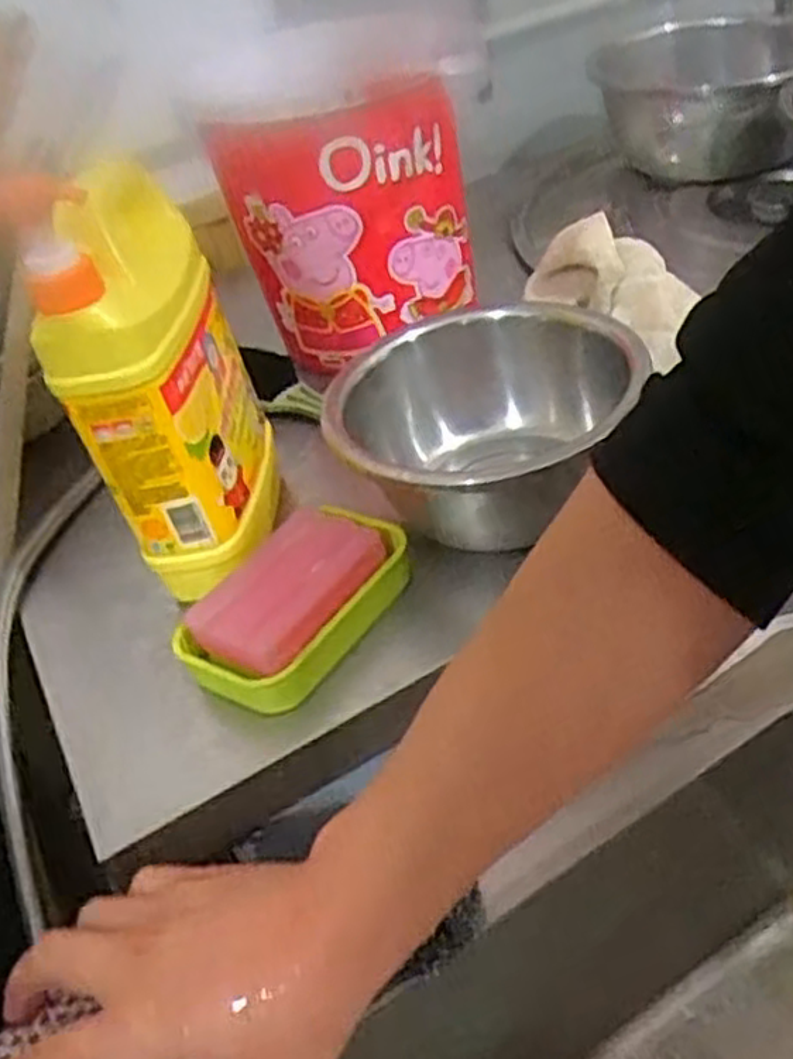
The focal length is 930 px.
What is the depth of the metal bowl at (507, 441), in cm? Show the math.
Endpoints: (321, 406), (634, 406)
Physical span ≈ 19.3 cm
Apparent span = 634 − 321 = 313 px
Distance = focal length × physical span / apparent span = 930 × 19.3 / 313 = 57.3 cm
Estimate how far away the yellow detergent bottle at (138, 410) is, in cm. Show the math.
Endpoints: (81, 174), (242, 559)
Physical span ≈ 24.0 cm
Apparent span = √((242 − 81)² + (559 − 174)²) = 417 px
Distance = focal length × physical span / apparent span = 930 × 24.0 / 417 = 53.5 cm
